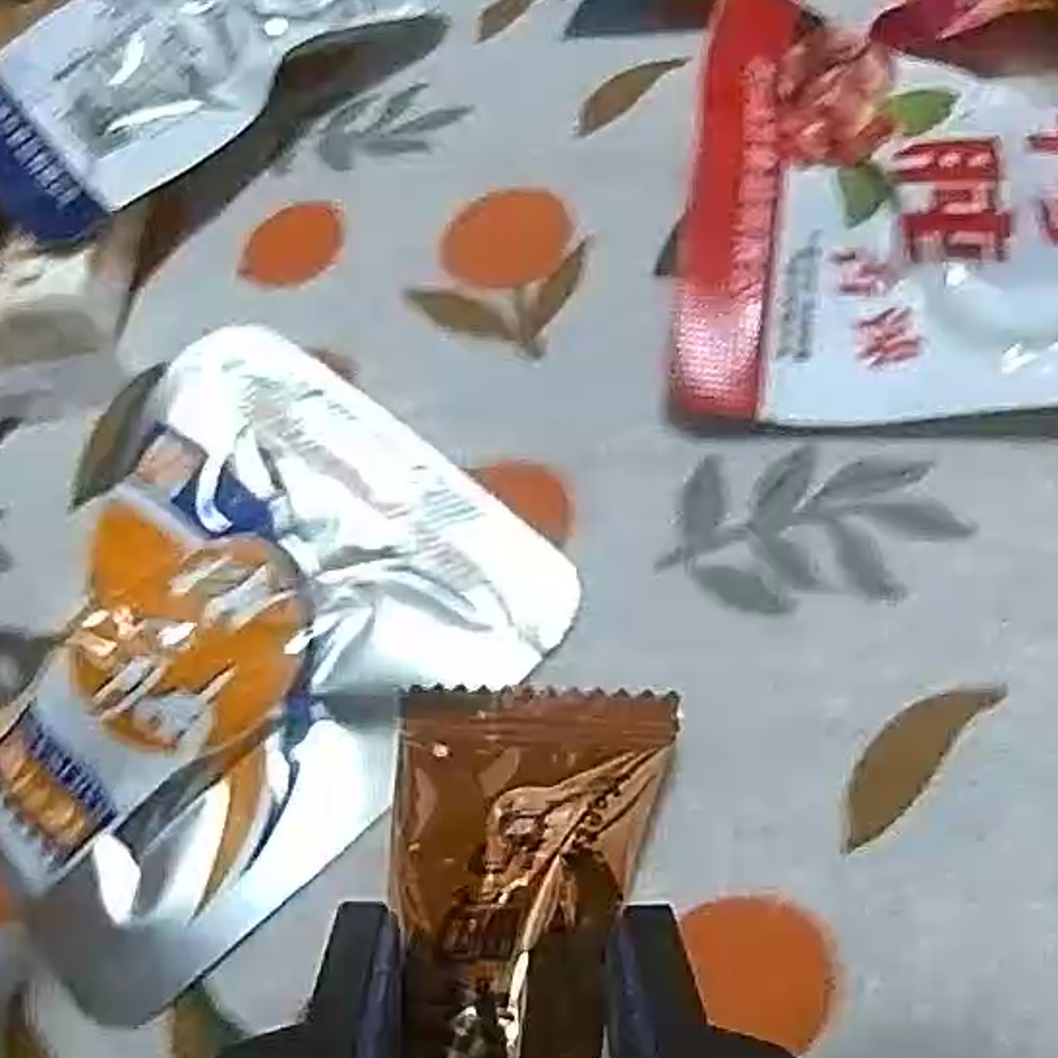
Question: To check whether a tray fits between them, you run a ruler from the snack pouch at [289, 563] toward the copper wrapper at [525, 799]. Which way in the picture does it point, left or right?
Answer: right

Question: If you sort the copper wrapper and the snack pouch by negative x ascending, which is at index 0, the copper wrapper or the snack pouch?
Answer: the copper wrapper

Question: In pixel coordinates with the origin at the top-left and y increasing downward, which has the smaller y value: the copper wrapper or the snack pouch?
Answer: the snack pouch

